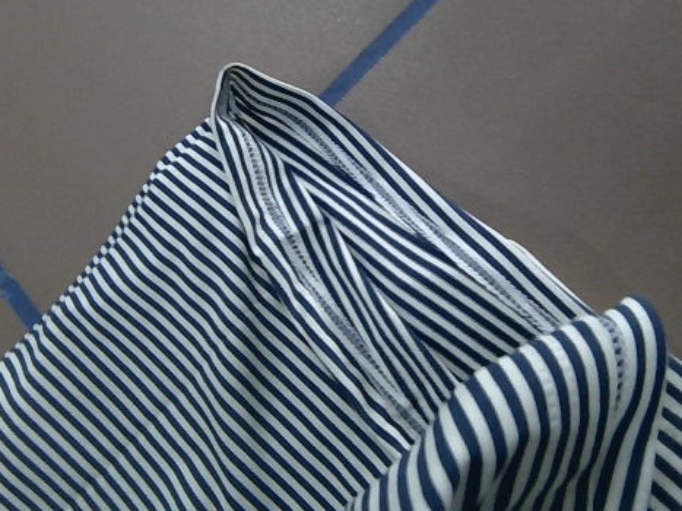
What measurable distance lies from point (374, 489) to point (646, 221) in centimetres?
15.3

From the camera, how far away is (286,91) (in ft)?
1.014

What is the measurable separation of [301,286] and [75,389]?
114 mm

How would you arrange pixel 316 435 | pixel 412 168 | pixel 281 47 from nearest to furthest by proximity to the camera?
pixel 316 435, pixel 412 168, pixel 281 47

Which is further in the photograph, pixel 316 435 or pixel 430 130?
pixel 430 130

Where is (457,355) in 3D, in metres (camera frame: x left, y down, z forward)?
(-0.046, 0.039, 0.265)

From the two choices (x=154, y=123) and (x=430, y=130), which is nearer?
(x=430, y=130)

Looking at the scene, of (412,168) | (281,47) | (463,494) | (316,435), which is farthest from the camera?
(281,47)

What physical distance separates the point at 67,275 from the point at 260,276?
10.8 cm

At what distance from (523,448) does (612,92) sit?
162 mm

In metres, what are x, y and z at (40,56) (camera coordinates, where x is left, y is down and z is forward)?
(0.168, -0.111, 0.375)

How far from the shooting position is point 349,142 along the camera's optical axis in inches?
11.85

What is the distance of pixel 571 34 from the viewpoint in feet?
0.972

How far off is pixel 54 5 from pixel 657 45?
319 millimetres

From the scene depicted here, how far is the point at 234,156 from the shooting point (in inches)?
11.94

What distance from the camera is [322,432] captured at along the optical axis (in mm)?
274

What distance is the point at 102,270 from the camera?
1.046 ft

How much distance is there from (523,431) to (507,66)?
16.9 cm

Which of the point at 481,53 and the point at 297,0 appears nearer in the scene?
the point at 481,53

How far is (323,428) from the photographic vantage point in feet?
0.899

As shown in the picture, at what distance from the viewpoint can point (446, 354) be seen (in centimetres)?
26.6

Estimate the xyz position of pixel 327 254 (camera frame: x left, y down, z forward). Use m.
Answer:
(0.006, 0.000, 0.288)

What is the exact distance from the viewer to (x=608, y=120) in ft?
0.927
